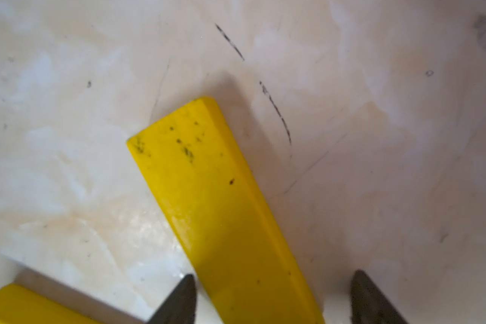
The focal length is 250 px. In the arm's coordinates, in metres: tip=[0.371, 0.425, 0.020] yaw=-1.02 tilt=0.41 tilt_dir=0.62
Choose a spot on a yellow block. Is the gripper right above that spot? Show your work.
Yellow block: at (186, 152)
Spot straight below the gripper: (266, 294)
Error right in the image ≈ -0.027 m
Error up in the image ≈ 0.050 m
Image right, in the arm's axes = (cos(yaw), sin(yaw)) = (cos(-1.02), sin(-1.02)) = (0.523, -0.852)
Image up, in the arm's axes = (-sin(yaw), cos(yaw)) = (0.852, 0.523)
Move = error right · image right + error up · image up = -0.027 · (0.523, -0.852) + 0.050 · (0.852, 0.523) = (0.028, 0.049) m
Target = tip + move = (0.371, 0.425) + (0.028, 0.049) = (0.399, 0.474) m
Distance to move = √(0.028² + 0.049²) = 0.056 m
Lined up (within 0.02 m)? 0.056 ≥ 0.02, so no
